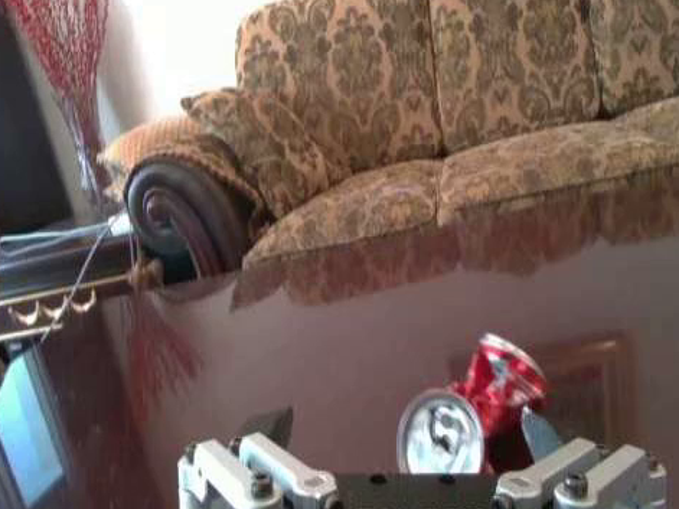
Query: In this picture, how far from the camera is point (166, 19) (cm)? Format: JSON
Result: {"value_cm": 215}
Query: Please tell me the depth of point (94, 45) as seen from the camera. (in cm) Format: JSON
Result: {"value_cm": 216}
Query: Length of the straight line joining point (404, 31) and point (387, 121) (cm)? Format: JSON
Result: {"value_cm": 24}
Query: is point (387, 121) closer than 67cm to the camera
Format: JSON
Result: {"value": false}
